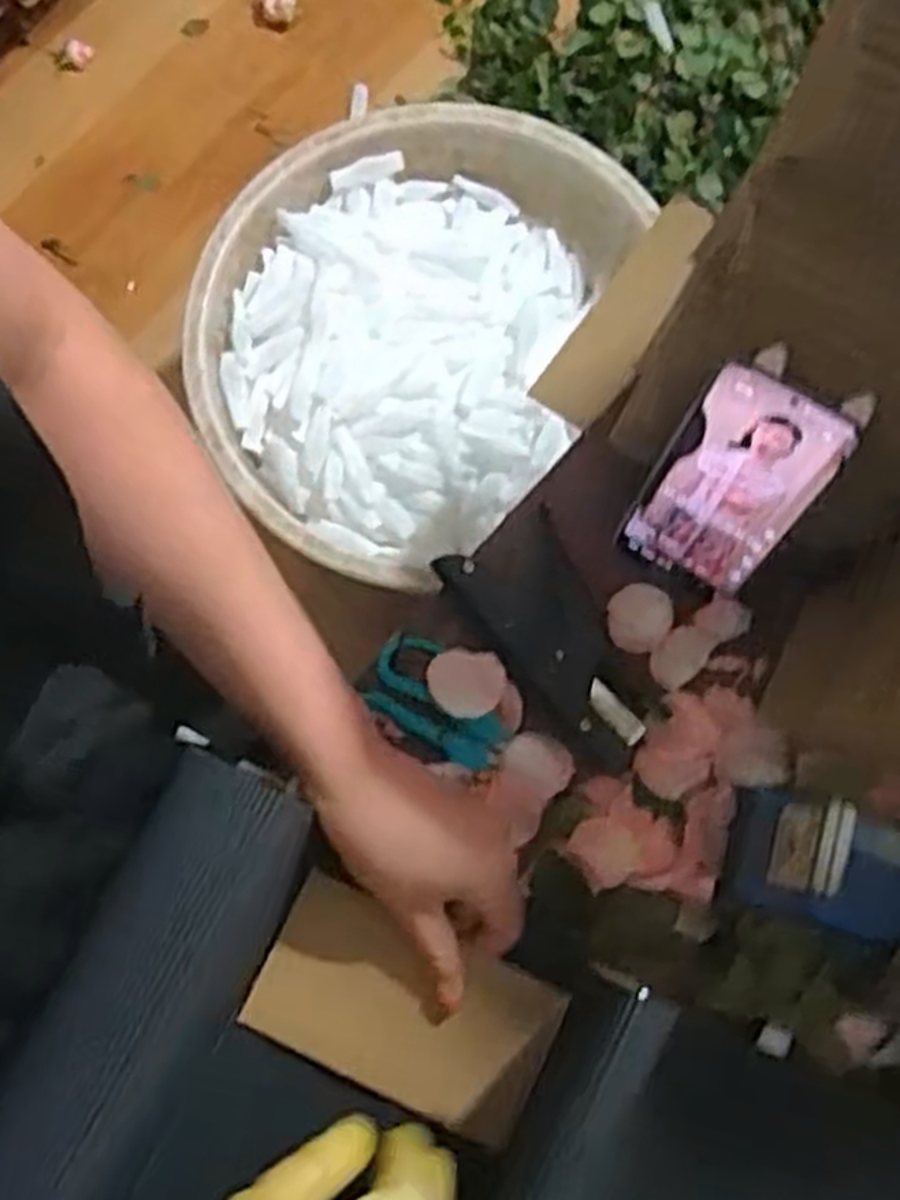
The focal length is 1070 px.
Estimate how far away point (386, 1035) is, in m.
0.515
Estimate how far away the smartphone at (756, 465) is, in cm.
55.0
